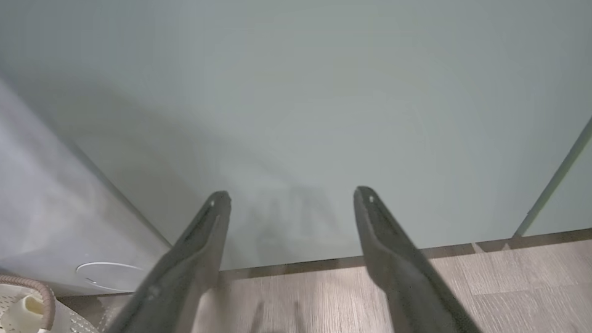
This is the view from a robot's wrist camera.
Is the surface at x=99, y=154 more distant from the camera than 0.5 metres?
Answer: No
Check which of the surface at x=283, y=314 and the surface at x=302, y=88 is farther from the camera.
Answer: surface at x=283, y=314
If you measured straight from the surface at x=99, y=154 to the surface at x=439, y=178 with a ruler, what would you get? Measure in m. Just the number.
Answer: 0.292
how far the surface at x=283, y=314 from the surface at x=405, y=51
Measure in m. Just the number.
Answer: 0.400
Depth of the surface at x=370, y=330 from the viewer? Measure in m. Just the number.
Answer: 0.415
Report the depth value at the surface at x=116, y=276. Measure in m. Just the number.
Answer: 0.414
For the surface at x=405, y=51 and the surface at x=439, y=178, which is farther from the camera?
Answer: surface at x=439, y=178
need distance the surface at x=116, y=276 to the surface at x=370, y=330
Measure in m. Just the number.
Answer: 0.360
